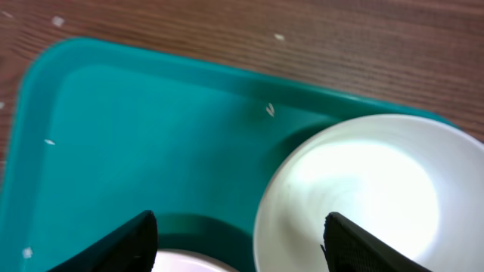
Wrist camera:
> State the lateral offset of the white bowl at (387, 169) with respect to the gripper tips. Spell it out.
right nine centimetres
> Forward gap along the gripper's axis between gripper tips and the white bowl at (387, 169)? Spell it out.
six centimetres
